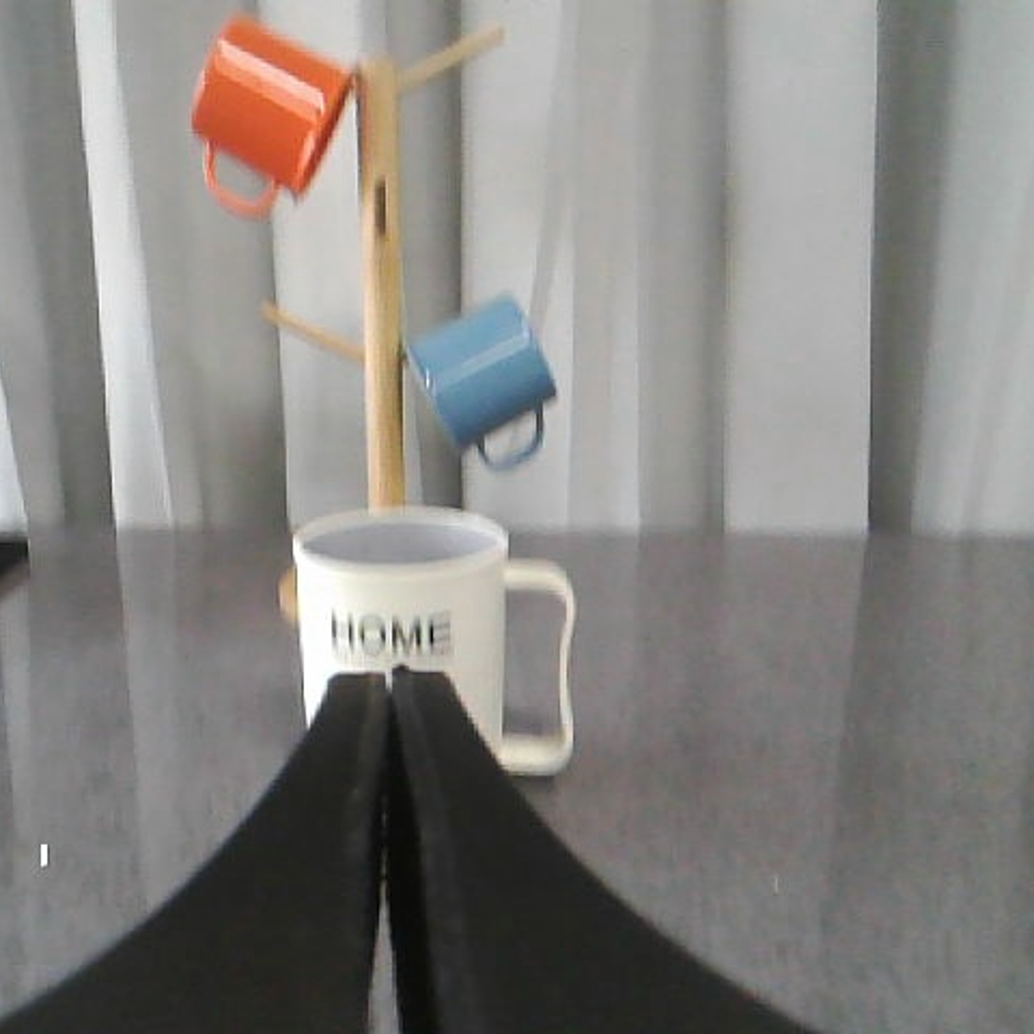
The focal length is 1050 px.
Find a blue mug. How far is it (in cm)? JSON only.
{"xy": [481, 367], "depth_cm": 57.0}
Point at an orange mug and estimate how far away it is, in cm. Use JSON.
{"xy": [270, 98], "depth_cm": 54.8}
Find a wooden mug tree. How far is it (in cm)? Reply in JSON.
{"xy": [380, 76], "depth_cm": 55.8}
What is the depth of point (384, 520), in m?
0.434
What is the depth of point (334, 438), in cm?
77.5
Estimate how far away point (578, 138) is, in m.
0.680
